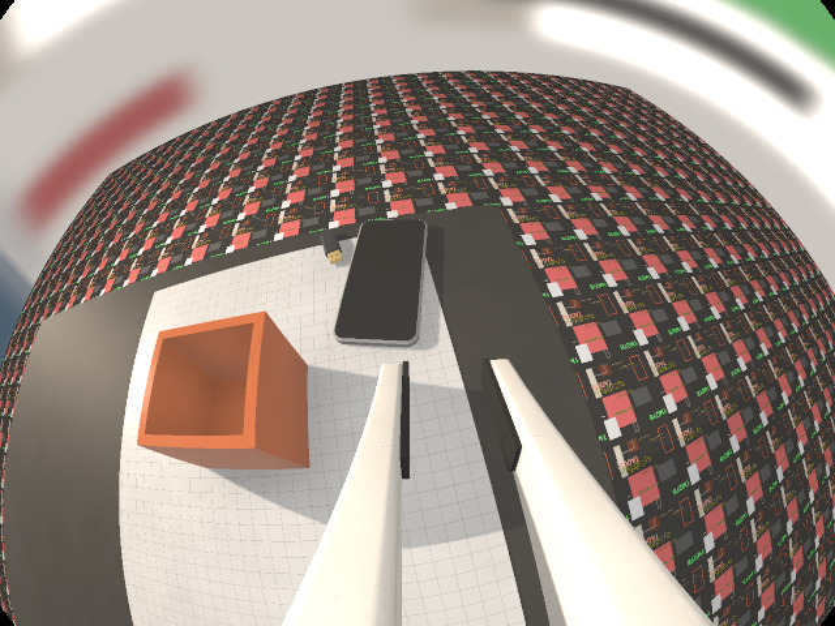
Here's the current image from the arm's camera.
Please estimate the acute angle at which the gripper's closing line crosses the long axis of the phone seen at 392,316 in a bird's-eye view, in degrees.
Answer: approx. 84°
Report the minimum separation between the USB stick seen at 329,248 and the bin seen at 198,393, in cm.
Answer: approx. 10.2 cm
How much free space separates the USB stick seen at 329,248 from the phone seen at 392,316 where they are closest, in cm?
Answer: approx. 1.0 cm
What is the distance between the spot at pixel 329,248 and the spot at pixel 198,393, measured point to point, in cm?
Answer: approx. 17.7 cm
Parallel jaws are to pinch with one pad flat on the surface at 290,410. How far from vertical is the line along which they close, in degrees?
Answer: approx. 90°
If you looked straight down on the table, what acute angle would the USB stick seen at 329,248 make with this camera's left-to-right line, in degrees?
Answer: approx. 67°
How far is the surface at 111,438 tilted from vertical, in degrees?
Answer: approx. 90°
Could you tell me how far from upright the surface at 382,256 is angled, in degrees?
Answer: approx. 90°
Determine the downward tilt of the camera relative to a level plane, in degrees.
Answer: approx. 56°
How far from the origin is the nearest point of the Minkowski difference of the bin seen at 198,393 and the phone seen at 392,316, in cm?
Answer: approx. 3.0 cm
